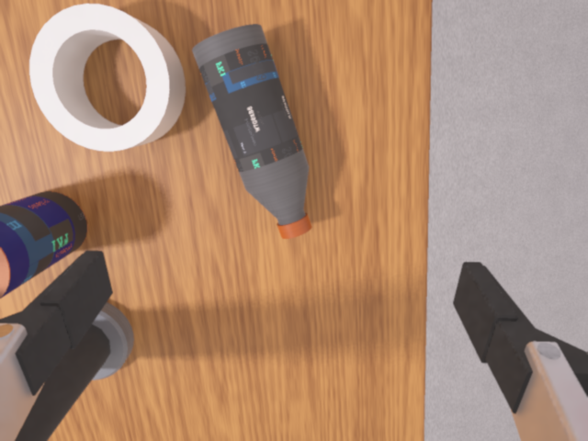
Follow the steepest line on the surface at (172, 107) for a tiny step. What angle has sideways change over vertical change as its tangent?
0°.
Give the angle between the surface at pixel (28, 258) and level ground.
90°.
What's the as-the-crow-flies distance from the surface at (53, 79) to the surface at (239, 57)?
15.4 centimetres.
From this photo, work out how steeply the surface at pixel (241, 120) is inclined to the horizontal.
17°.
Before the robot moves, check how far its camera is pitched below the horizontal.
74°.
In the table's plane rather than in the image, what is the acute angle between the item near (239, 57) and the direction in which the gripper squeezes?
70°.
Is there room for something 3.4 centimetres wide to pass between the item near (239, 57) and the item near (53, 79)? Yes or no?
No.
